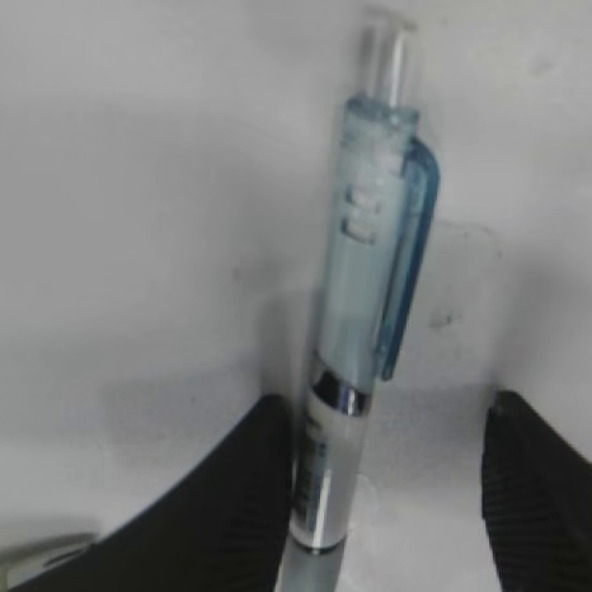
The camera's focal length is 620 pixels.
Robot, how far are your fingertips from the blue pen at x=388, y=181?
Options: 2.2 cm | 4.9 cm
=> 4.9 cm
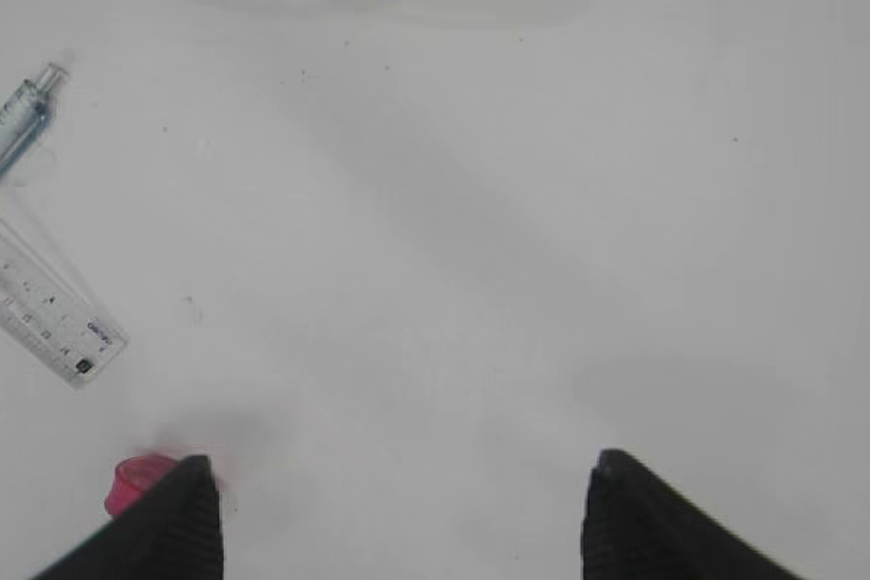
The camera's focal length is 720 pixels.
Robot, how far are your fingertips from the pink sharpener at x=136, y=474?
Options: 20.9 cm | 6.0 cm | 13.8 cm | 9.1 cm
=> 20.9 cm
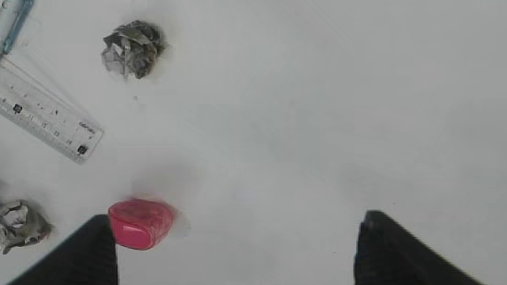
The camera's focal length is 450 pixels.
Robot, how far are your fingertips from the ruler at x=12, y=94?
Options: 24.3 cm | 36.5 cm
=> 24.3 cm
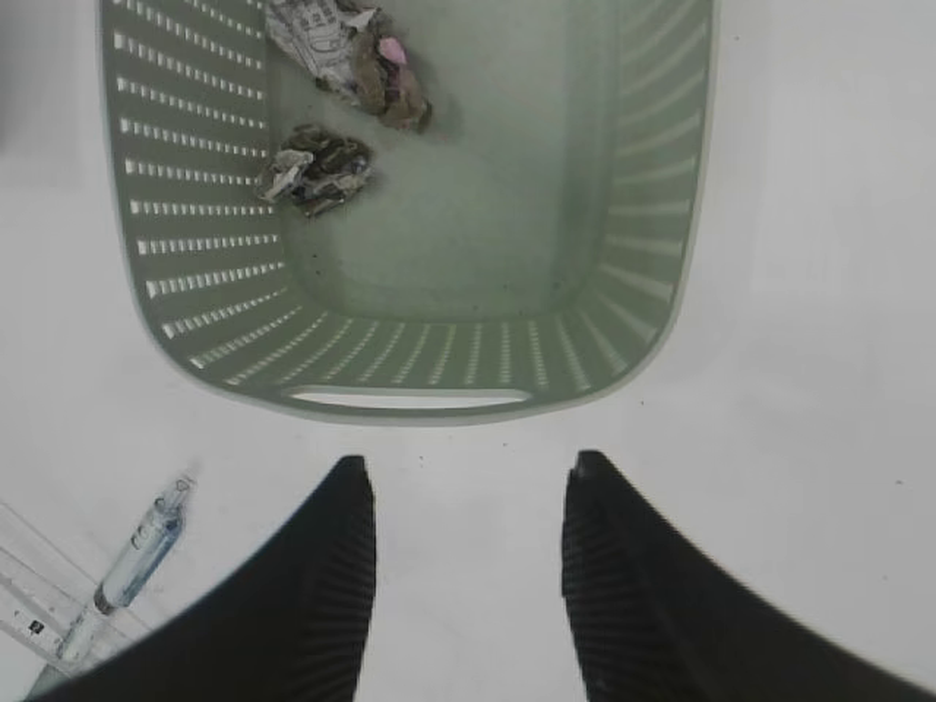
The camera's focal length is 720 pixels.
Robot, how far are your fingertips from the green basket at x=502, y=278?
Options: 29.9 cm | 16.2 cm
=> 16.2 cm
